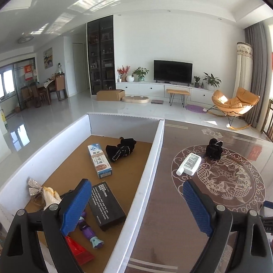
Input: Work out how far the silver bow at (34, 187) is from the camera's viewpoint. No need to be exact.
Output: The silver bow at (34, 187) sits 9 inches from the camera.
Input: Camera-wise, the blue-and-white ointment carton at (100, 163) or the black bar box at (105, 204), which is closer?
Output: Between the blue-and-white ointment carton at (100, 163) and the black bar box at (105, 204), the one that comes first in depth is the black bar box.
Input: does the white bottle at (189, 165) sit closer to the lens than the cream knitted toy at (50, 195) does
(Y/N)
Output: N
